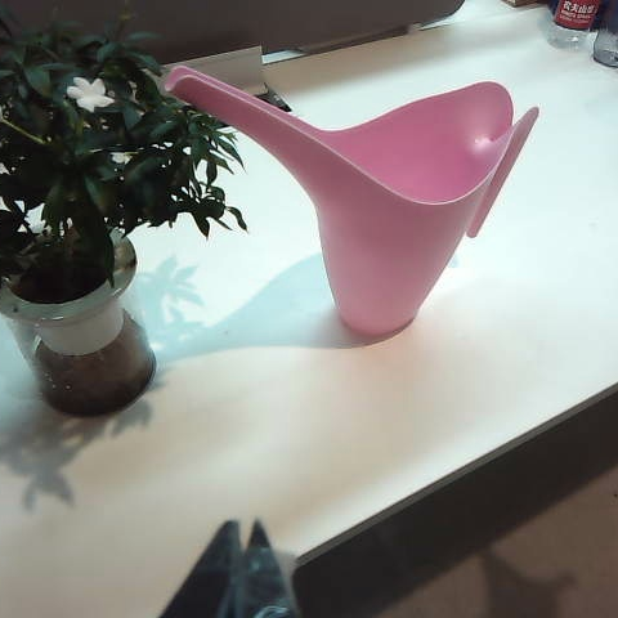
### Work out how far the gripper fingertips are from the can seen at (393, 218). Report lengths in mm.
367

